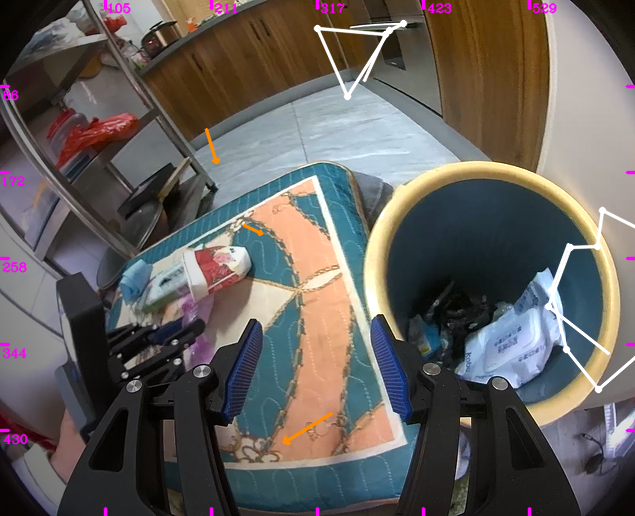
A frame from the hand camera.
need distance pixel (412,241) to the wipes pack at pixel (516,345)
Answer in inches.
7.5
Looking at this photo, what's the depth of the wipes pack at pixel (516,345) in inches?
8.4
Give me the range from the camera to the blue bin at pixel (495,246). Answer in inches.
10.4
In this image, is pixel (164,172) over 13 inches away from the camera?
yes
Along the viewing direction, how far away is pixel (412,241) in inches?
9.6
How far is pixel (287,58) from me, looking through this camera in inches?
43.2
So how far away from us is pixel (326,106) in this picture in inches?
43.8
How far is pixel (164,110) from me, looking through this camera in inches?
46.2
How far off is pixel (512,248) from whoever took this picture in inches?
9.6
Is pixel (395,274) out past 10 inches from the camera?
no
